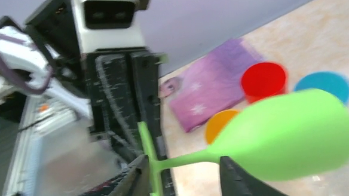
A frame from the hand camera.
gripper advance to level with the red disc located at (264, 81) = 0.286 m.
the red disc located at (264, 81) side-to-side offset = Right: 0.149 m.
